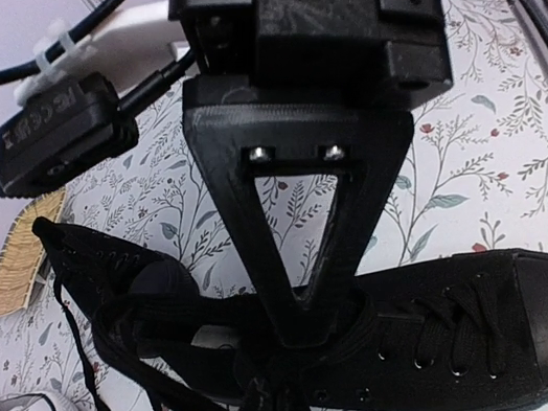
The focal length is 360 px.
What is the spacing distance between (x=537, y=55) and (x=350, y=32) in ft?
1.071

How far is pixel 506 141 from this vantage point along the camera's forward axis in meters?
0.227

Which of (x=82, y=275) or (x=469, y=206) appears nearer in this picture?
(x=469, y=206)

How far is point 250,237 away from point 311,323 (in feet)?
0.115

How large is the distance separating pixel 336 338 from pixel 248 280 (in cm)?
13.3

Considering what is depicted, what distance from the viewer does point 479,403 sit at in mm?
119

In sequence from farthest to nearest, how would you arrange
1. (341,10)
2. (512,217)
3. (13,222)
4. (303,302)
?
(13,222)
(512,217)
(303,302)
(341,10)

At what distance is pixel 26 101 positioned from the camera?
0.312 ft

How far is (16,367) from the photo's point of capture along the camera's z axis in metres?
0.325

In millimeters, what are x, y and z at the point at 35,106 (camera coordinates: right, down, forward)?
(-77, -32, 94)

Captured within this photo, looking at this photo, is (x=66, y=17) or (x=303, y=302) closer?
(x=303, y=302)

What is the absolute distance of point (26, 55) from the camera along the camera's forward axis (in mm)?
495

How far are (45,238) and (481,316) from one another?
15.45 inches

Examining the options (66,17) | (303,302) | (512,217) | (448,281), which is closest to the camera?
(303,302)

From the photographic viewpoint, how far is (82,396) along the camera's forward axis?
258 millimetres

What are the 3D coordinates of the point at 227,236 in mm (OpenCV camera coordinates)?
(-39, 26, 297)

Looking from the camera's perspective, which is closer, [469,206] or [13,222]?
[469,206]

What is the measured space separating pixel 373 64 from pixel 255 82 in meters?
0.030

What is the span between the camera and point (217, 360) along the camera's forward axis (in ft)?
0.545

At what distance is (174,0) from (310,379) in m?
0.154

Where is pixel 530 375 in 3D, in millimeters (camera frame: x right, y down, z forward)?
(108, 71, 110)

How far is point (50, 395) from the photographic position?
0.767ft

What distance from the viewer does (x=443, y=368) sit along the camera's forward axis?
126mm
